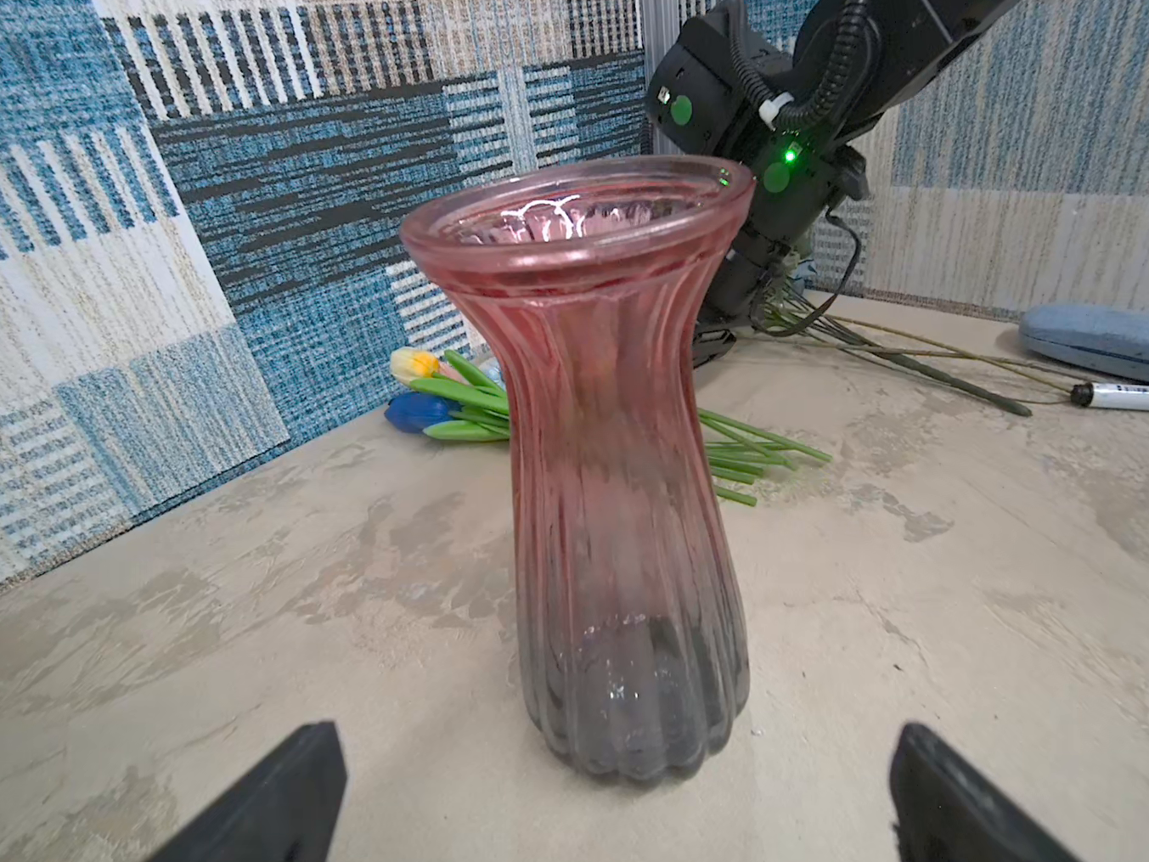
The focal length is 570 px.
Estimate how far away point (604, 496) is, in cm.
17.8
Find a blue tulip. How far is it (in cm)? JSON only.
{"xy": [413, 408], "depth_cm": 49.0}
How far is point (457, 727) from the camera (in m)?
0.273
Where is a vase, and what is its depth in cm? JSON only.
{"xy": [571, 256], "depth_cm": 12.6}
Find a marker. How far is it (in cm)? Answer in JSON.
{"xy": [1092, 394], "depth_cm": 41.4}
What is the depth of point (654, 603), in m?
0.197
